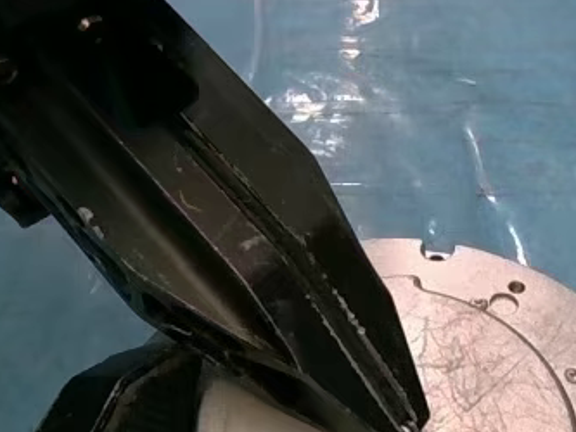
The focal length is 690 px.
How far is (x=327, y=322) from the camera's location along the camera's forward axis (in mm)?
84

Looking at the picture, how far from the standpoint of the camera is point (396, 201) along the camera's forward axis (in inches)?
7.23

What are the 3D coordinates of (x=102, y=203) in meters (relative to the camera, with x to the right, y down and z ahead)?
(-0.023, -0.001, 0.089)

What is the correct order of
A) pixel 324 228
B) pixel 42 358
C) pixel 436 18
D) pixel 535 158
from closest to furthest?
1. pixel 324 228
2. pixel 42 358
3. pixel 535 158
4. pixel 436 18

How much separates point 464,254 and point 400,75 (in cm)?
12.7

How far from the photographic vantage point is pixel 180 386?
3.51 inches

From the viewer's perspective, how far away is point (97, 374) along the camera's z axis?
8.1 cm

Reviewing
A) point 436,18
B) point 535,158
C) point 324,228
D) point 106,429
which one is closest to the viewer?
point 106,429

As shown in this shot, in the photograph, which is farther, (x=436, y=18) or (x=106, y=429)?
(x=436, y=18)

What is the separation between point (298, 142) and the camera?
0.323ft

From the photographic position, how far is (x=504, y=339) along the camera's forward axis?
94 mm

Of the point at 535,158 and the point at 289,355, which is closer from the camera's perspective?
the point at 289,355

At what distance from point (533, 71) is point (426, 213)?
0.077 meters

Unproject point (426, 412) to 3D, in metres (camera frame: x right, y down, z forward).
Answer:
(0.018, 0.025, 0.084)

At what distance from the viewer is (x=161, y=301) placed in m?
0.087

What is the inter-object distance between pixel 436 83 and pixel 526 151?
0.041 m

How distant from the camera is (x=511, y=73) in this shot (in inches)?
8.75

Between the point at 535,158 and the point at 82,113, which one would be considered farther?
the point at 535,158

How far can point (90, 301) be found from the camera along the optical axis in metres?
0.167

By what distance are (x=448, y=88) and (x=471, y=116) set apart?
1.6 cm

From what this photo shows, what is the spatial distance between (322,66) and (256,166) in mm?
146

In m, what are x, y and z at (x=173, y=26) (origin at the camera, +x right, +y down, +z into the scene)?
(-0.016, -0.027, 0.105)
